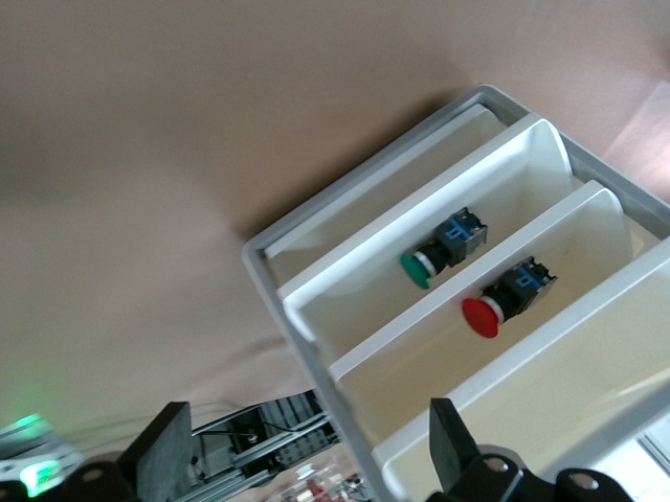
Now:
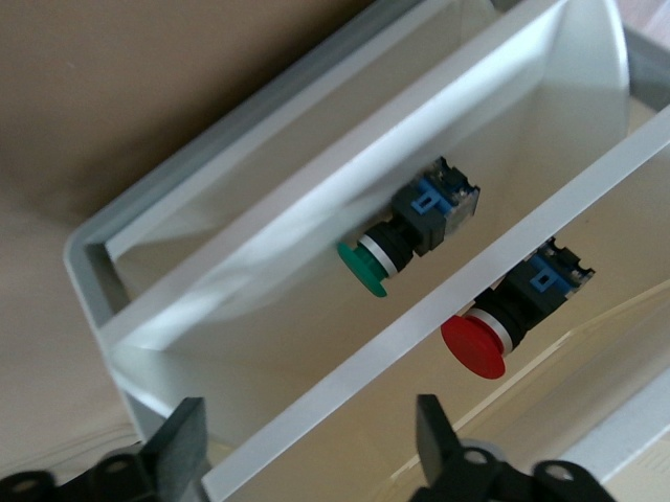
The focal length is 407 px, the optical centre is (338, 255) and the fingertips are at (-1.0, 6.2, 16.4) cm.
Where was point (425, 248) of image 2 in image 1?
[453, 261]
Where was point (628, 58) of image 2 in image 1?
[570, 156]
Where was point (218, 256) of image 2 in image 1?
[335, 258]
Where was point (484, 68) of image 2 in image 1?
[491, 158]
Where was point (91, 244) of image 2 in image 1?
[258, 249]
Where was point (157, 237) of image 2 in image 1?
[294, 248]
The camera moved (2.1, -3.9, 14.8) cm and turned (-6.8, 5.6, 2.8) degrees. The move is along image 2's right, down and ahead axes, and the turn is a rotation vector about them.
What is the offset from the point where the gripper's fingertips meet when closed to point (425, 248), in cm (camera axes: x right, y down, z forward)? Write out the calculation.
Same point in image 1: (453, 261)
Lens distortion: small
Corrected for the turn = (453, 261) rotated by (6.8, -5.6, -2.8) degrees = (411, 208)
Shift in y = 208 - 248 = -40 px
Pixels from centre = 208 - 255 = -47 px
Depth = (focal length × move down - pixels from centre × move ahead) / shift = (407 × (-3.9) - (-47) × 14.8) / (-40) = (-1587.3 - (-695.6)) / (-40) = -891.7 / (-40) = 22.3 cm
Right of the camera = (x - centre x) × depth / focal length = (425 - 338) × 22.3 / 407 = 4.8 cm
Down from the camera = (y - centre y) × depth / focal length = (248 - 255) × 22.3 / 407 = -0.4 cm
From the fingertips = (right, down, depth) - fingertips = (4.8, -0.4, 22.3) - (-1.0, 6.2, 16.4) = (5.8, -6.6, 5.9) cm
Between the fingers? no
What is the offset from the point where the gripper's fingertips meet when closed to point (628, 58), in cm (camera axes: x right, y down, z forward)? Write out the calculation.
Same point in image 1: (570, 156)
Lens distortion: small
Corrected for the turn = (570, 156) rotated by (6.8, -5.6, -2.8) degrees = (521, 99)
Shift in x = 521 - 628 = -107 px
Pixels from centre = 521 - 338 = 183 px
Depth = (focal length × move right - pixels from centre × move ahead) / shift = (407 × 2.1 - 183 × 14.8) / (-107) = (854.7 - 2708.4) / (-107) = -1853.7 / (-107) = 17.3 cm
Right of the camera = (x - centre x) × depth / focal length = (628 - 338) × 17.3 / 407 = 12.3 cm
Down from the camera = (y - centre y) × depth / focal length = (58 - 255) × 17.3 / 407 = -8.4 cm
From the fingertips = (right, down, depth) - fingertips = (12.3, -8.4, 17.3) - (-1.0, 6.2, 16.4) = (13.3, -14.6, 0.9) cm
Between the fingers? no
